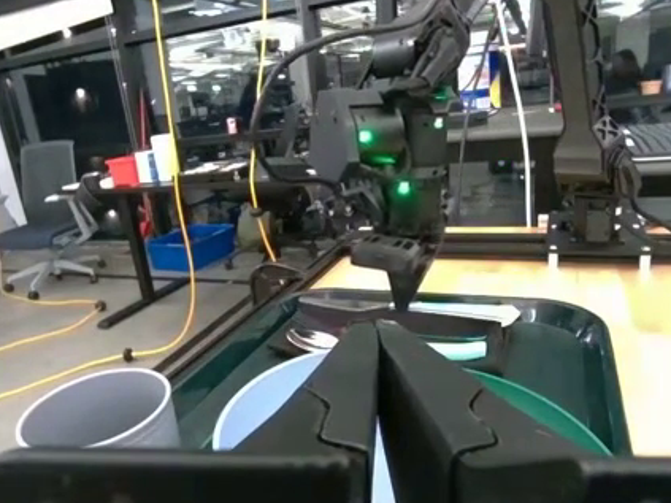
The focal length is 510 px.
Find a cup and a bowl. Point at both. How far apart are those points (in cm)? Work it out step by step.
Cup: pixel (103, 411), depth ≈ 34.2 cm
Bowl: pixel (254, 407), depth ≈ 32.7 cm
Gap across the image ≈ 10.3 cm
Depth gap = 34.2 − 32.7 = 1.5 cm
Total distance = √(gap across the image² + depth gap²) = √(10.3² + 1.5²) = 10.4 cm
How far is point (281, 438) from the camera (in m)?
0.060
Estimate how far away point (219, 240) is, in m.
3.692
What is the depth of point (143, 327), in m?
2.820
